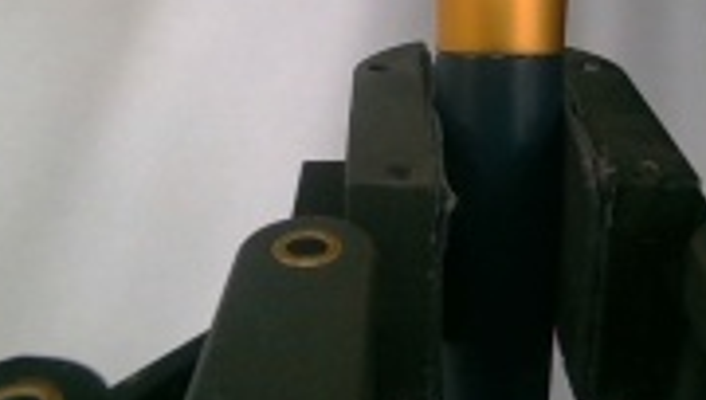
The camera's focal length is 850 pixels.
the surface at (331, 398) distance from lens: 59 mm
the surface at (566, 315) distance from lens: 88 mm
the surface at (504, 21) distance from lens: 84 mm
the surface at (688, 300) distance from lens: 74 mm
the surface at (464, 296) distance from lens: 92 mm
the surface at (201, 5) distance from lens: 214 mm
